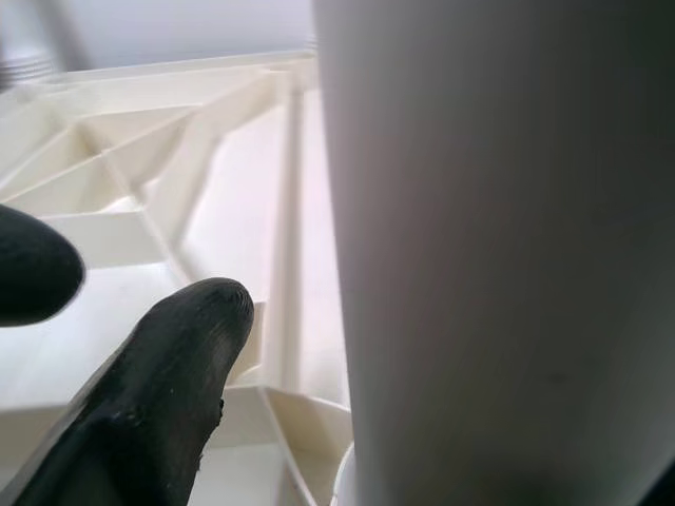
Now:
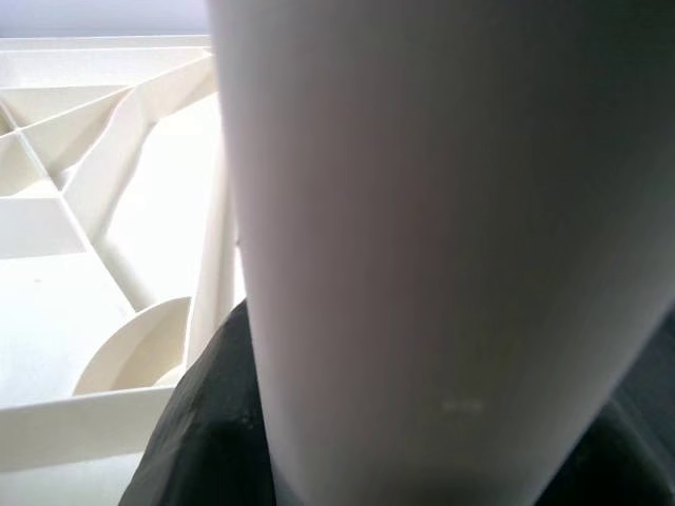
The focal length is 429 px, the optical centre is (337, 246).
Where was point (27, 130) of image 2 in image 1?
[111, 151]
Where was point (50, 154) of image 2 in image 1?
[132, 172]
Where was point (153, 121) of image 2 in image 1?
[220, 138]
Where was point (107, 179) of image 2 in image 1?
[182, 193]
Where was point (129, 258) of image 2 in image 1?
[205, 266]
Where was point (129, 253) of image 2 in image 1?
[205, 261]
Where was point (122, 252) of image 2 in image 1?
[199, 261]
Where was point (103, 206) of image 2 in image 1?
[180, 218]
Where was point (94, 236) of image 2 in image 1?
[173, 247]
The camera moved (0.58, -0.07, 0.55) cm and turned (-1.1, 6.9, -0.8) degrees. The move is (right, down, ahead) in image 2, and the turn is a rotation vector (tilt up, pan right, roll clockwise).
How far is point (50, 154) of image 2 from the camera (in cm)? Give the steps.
Match in image 1: (132, 172)
Lens distortion: small
Corrected for the turn = (132, 172) rotated by (1.1, -6.9, 0.8) degrees = (65, 155)
Shift in x = 65 - 50 = 15 px
Pixels from centre = 65 - 337 = -272 px
Depth = (focal length * move right - pixels from centre * move ahead) / shift = (429 * 0.58 - (-272) * 0.55) / 15 = (248.82 - (-149.6)) / 15 = 398.42 / 15 = 26.6 cm
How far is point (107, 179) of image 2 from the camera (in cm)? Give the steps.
Match in image 1: (182, 193)
Lens distortion: small
Corrected for the turn = (182, 193) rotated by (1.1, -6.9, 0.8) degrees = (121, 179)
Shift in x = 121 - 107 = 14 px
Pixels from centre = 121 - 337 = -216 px
Depth = (focal length * move right - pixels from centre * move ahead) / shift = (429 * 0.58 - (-216) * 0.55) / 14 = (248.82 - (-118.8)) / 14 = 367.62 / 14 = 26.3 cm
